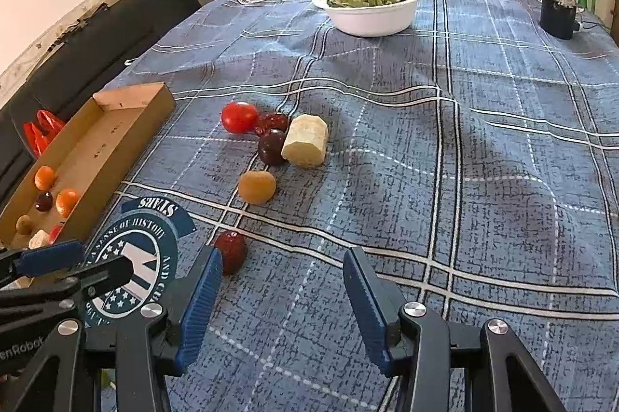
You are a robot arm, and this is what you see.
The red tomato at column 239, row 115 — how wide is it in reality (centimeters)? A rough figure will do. About 3 cm.
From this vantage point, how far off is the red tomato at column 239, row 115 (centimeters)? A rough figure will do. About 27 cm.
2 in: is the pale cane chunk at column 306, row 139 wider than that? No.
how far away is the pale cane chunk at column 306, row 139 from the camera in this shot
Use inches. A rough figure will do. About 8 in.
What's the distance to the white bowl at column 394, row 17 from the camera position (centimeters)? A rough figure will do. About 29 cm.
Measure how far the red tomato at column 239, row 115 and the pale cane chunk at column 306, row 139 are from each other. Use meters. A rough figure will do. About 0.09 m.
